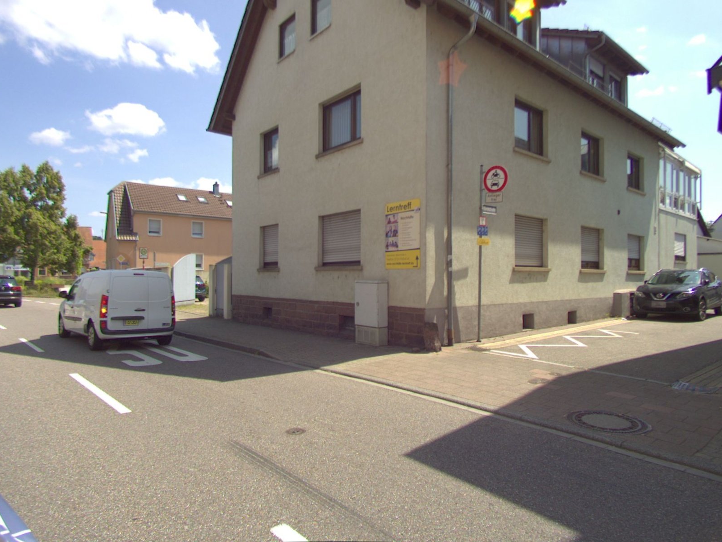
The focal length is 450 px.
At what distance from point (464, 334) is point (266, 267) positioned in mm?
7012

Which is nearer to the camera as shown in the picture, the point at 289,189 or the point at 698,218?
the point at 289,189

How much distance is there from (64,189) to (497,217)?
136 feet

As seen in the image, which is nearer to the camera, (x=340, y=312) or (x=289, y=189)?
(x=340, y=312)

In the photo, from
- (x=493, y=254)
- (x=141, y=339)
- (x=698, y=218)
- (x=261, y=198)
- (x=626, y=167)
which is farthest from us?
(x=698, y=218)

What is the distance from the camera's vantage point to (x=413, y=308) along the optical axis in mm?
9319

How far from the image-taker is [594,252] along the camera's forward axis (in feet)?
48.1

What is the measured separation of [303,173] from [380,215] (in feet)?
11.1

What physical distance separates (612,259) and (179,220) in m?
33.4

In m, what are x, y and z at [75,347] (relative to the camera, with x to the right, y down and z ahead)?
(-6.59, 1.70, 10.10)

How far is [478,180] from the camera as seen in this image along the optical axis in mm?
10197

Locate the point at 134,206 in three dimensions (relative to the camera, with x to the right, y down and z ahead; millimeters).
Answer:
(-18655, -5155, 36341)

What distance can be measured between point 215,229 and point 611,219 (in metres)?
32.8

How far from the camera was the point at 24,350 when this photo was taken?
31.2 ft

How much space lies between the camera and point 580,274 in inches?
534

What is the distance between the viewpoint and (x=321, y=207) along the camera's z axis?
11.7 meters

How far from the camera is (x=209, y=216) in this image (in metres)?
39.5

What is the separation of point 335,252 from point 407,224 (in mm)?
2694

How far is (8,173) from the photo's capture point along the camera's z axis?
36.1 meters

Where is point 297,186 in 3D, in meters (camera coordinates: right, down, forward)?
(-1.80, -2.30, 12.57)

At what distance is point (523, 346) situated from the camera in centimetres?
898

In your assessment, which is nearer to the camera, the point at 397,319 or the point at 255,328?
the point at 397,319

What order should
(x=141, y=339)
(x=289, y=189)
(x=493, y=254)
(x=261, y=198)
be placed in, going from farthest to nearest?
1. (x=261, y=198)
2. (x=289, y=189)
3. (x=493, y=254)
4. (x=141, y=339)
